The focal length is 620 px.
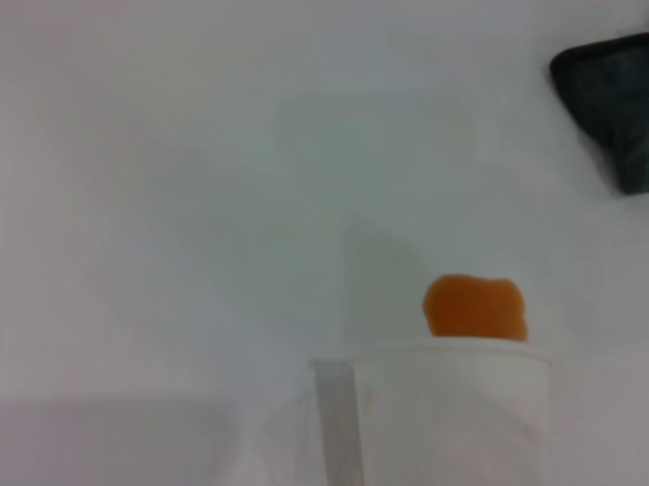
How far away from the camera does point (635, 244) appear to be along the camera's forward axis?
31.4 cm

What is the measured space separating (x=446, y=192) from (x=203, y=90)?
0.433 feet

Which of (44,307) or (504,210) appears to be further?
(504,210)

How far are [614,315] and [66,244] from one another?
9.79 inches

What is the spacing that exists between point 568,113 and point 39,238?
279mm

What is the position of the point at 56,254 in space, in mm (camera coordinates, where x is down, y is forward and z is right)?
(4, 259, -109)

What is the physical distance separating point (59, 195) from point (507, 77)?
0.804ft

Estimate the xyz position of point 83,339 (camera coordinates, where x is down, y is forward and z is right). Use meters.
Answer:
(0.037, 0.245, -0.092)

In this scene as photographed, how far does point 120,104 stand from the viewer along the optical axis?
0.298 m

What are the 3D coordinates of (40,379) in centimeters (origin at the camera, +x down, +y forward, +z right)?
(5.1, 23.6, -10.5)

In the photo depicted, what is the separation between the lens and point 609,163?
33.5 centimetres

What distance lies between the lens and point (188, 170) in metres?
0.288

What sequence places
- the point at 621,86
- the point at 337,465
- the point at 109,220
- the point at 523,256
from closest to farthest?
the point at 337,465
the point at 109,220
the point at 523,256
the point at 621,86

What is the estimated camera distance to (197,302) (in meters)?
0.260

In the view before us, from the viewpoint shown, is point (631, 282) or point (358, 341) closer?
point (358, 341)

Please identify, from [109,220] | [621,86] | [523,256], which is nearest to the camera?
[109,220]

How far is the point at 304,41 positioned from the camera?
0.337 m

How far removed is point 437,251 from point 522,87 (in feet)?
0.405

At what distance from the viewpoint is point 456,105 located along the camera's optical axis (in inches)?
13.20

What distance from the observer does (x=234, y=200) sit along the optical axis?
0.936 ft

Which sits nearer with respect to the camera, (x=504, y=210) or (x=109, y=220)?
(x=109, y=220)

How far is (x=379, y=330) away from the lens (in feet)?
0.882

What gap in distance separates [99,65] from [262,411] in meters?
0.187
